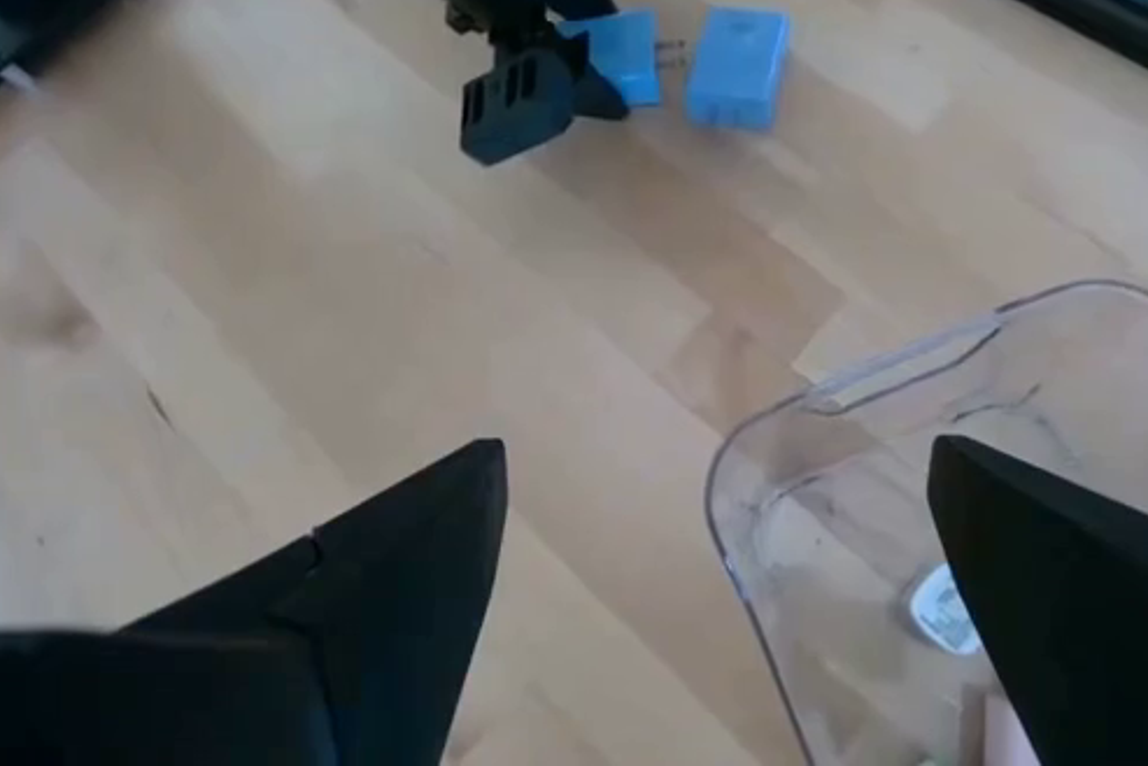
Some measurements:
Prompt: How much is the width of the blue block @ (734, 82)?
Response: 45 millimeters.

